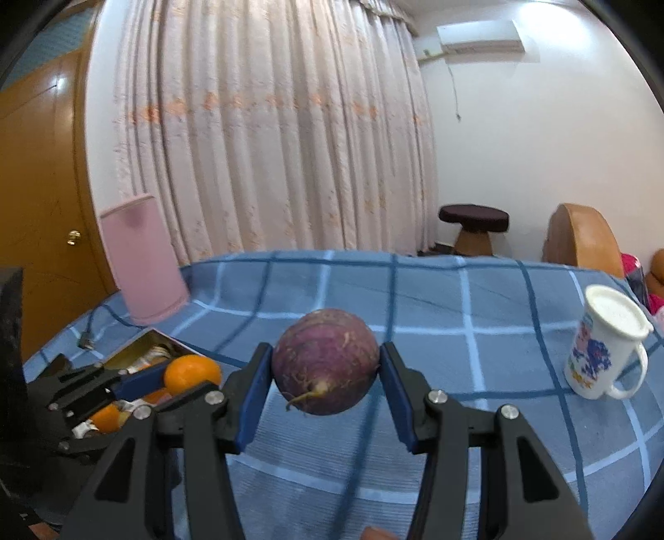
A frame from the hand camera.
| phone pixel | not in frame |
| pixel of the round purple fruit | column 326, row 366 |
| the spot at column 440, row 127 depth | 76 inches |
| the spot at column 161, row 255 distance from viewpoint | 15 inches |
